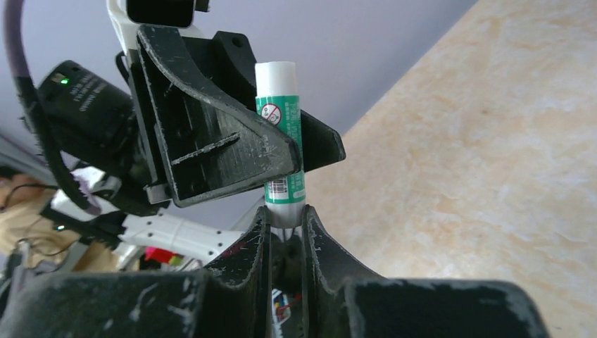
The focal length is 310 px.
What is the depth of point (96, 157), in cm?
23.6
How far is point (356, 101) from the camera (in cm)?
76.1
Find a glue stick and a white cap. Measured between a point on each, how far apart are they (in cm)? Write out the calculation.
Glue stick: at (279, 107), depth ~ 12.7 cm
White cap: at (274, 73), depth ~ 12.5 cm
Gap in the image plane ~ 1.4 cm
Depth gap = 12.7 - 12.5 = 0.2 cm
Total distance = sqrt(gap in the image plane**2 + depth gap**2) = sqrt(1.4**2 + 0.2**2) = 1.4 cm
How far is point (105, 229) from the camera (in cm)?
46.7
